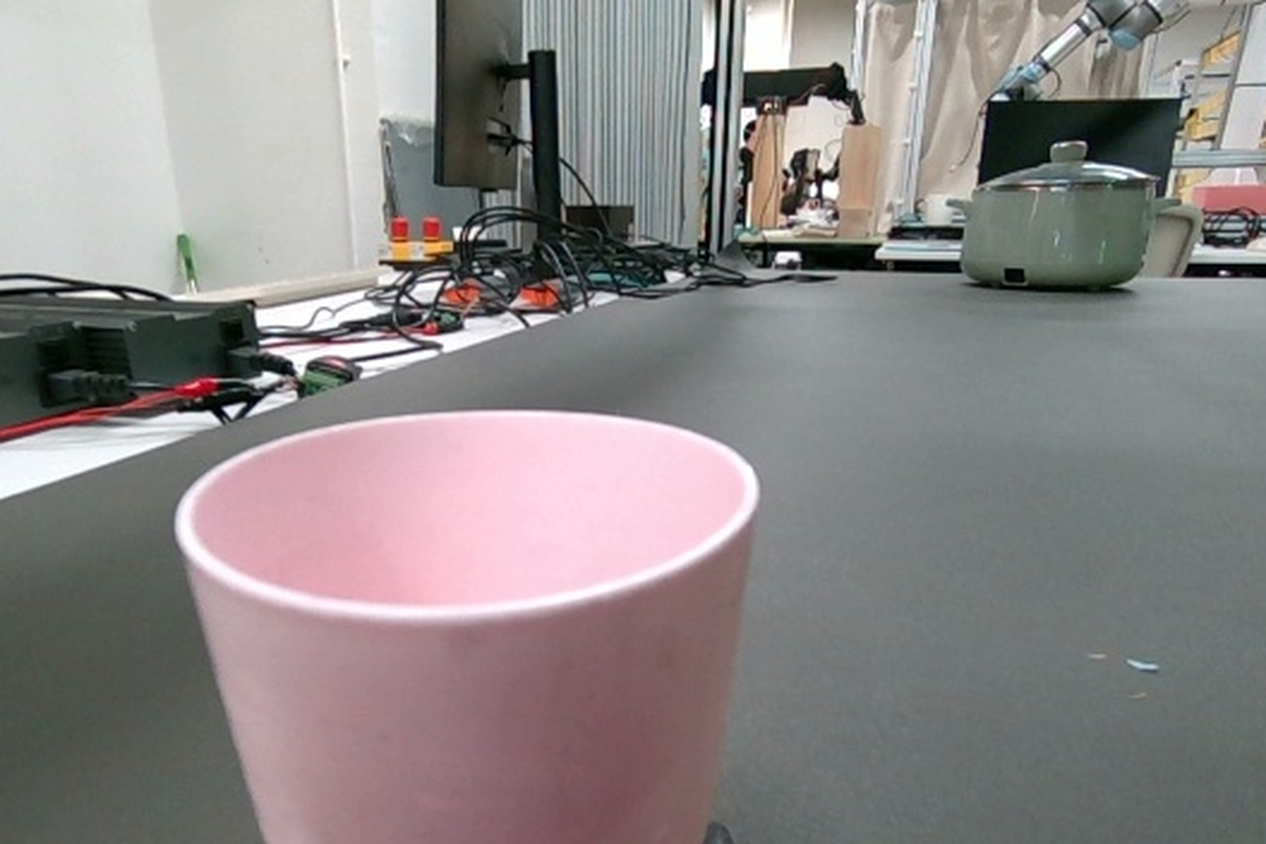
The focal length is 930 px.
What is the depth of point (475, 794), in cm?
9.6
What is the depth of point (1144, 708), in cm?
22.5
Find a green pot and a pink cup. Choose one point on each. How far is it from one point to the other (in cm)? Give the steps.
Green pot: pixel (1068, 221), depth ≈ 123.9 cm
Pink cup: pixel (471, 617), depth ≈ 8.6 cm
Gap in the image plane ≈ 82.5 cm
Depth gap = 123.9 - 8.6 = 115.3 cm
Total distance = √(gap in the image plane² + depth gap²) = √(82.5² + 115.3²) = 141.8 cm
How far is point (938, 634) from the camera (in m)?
0.265
